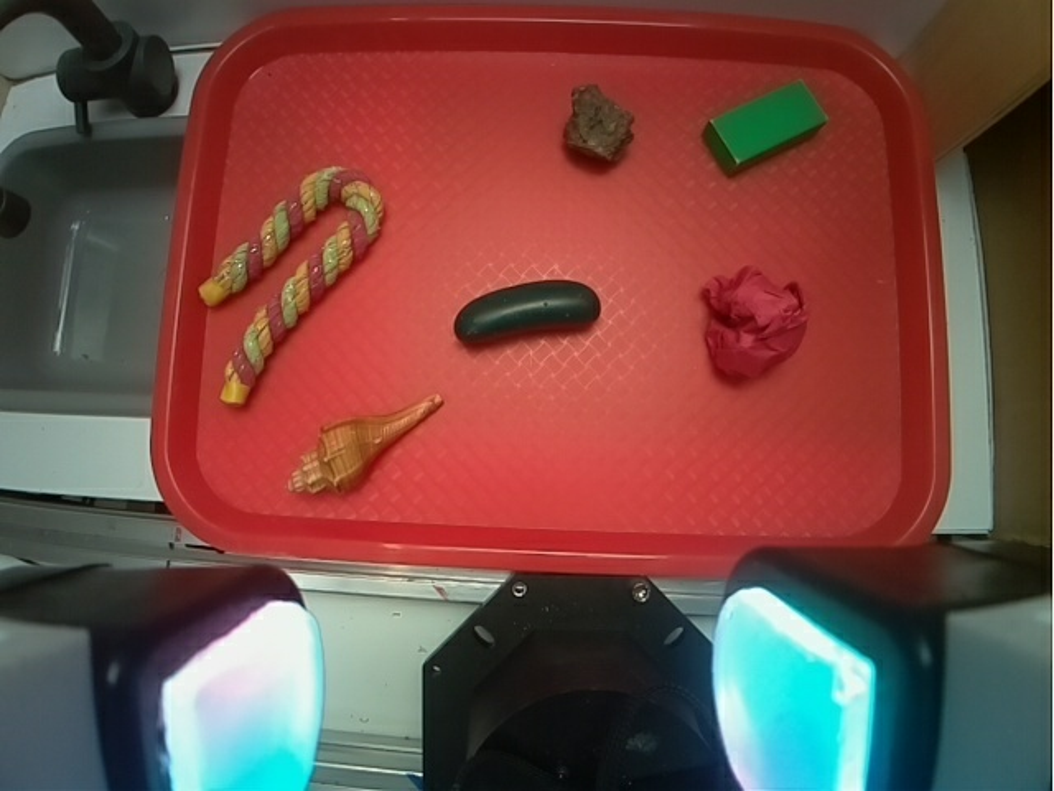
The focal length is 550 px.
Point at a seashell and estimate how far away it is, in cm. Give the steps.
Location: (359, 445)
Edge pixels: (344, 420), (378, 457)
Apparent span = sqrt((378 - 344)**2 + (457 - 420)**2) = 50 px
True span ~ 2.5 cm
Depth = focal length * true span / apparent span = 550 * 2.5 / 50 = 27.5 cm
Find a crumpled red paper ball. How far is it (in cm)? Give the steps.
Location: (753, 323)
Edge pixels: (751, 267), (759, 375)
Apparent span = sqrt((759 - 751)**2 + (375 - 267)**2) = 108 px
True span ~ 5.4 cm
Depth = focal length * true span / apparent span = 550 * 5.4 / 108 = 27.5 cm
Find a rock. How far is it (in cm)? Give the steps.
Location: (598, 124)
Edge pixels: (592, 161), (606, 95)
Apparent span = sqrt((606 - 592)**2 + (161 - 95)**2) = 67 px
True span ~ 3.5 cm
Depth = focal length * true span / apparent span = 550 * 3.5 / 67 = 28.7 cm
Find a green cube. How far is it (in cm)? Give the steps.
Location: (766, 127)
Edge pixels: (752, 100), (777, 153)
Apparent span = sqrt((777 - 752)**2 + (153 - 100)**2) = 59 px
True span ~ 3.2 cm
Depth = focal length * true span / apparent span = 550 * 3.2 / 59 = 29.8 cm
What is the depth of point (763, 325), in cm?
25.2
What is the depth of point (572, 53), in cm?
30.5
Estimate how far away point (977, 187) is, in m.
0.289
